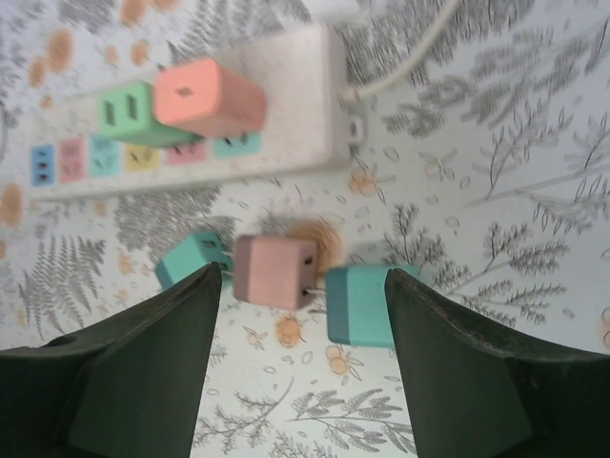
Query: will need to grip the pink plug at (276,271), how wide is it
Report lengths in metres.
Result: ~0.052 metres
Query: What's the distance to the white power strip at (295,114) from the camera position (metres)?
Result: ~0.202 metres
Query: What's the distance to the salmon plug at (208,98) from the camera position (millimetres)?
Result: ~178 millimetres
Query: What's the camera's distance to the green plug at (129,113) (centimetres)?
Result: ~19.7 centimetres
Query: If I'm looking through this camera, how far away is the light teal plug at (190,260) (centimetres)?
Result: ~24.6 centimetres
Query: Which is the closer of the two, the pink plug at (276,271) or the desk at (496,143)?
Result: the desk
